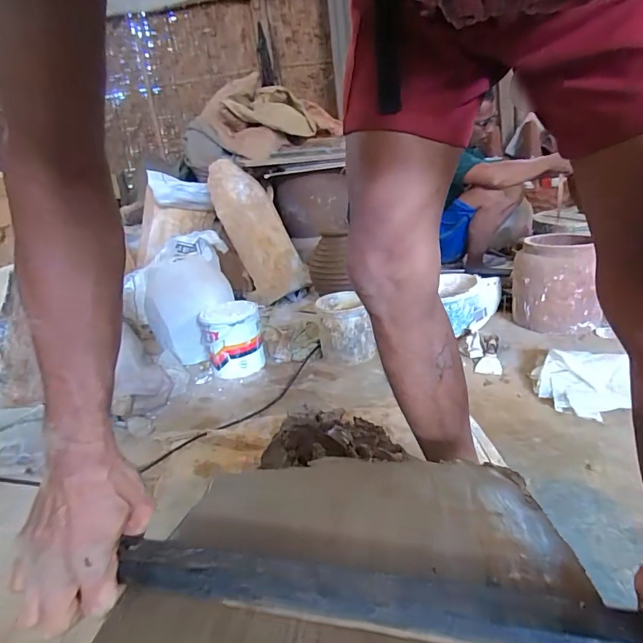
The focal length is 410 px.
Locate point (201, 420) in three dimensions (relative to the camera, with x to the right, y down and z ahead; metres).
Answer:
(-0.315, 0.261, 1.088)

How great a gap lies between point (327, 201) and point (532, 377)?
1.356 meters

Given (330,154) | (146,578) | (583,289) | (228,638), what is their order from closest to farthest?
(228,638) < (146,578) < (583,289) < (330,154)

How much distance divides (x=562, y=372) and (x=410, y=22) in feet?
2.946

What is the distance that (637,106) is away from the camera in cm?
35.1

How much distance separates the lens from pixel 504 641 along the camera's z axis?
273 mm

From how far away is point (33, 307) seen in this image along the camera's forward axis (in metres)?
0.340

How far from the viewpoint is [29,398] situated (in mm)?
1054

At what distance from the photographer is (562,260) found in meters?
1.203

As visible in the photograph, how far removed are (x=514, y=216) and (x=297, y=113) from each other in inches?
50.34

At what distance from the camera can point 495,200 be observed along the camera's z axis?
1.490m

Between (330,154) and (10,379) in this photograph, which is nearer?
(10,379)

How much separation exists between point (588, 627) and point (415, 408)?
0.279 meters

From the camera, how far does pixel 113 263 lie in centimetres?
37.2

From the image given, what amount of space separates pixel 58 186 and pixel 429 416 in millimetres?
457

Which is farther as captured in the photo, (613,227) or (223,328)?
(223,328)

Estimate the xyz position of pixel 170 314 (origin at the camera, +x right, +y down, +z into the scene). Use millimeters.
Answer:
(-495, -25, 1356)

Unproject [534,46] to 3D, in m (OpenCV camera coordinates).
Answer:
(0.206, -0.265, 0.388)

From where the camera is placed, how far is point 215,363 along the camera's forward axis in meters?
1.253

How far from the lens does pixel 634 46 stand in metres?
0.342

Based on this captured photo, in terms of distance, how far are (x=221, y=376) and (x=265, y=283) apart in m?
0.654

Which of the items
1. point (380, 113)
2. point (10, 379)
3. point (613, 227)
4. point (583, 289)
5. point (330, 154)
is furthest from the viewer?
point (330, 154)

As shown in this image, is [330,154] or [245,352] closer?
[245,352]
